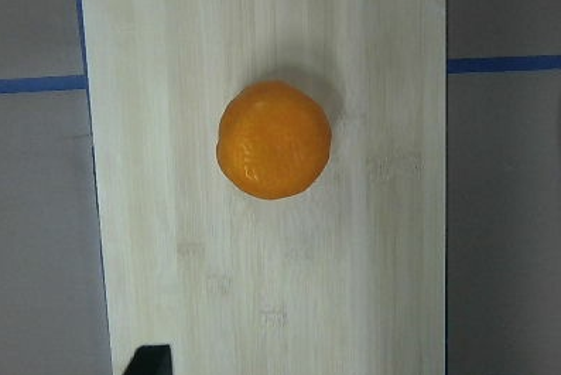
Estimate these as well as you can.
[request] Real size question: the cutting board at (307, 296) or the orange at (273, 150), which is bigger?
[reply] cutting board
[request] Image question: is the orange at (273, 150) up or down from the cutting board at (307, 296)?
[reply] up
